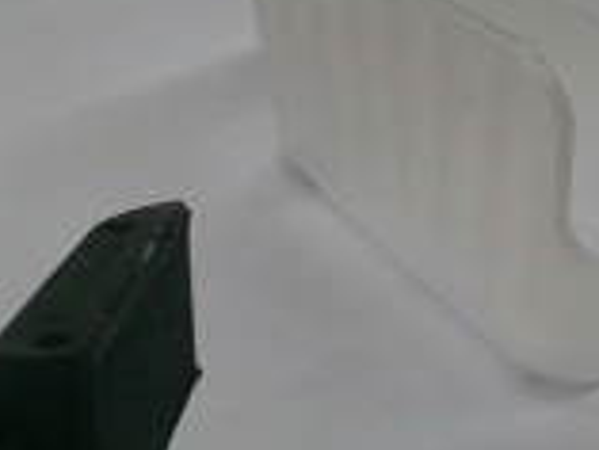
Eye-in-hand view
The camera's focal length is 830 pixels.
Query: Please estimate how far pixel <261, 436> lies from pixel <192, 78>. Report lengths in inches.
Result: about 5.9 inches
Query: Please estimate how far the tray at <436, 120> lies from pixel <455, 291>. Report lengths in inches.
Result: about 2.0 inches
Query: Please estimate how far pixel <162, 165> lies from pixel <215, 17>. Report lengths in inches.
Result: about 3.6 inches
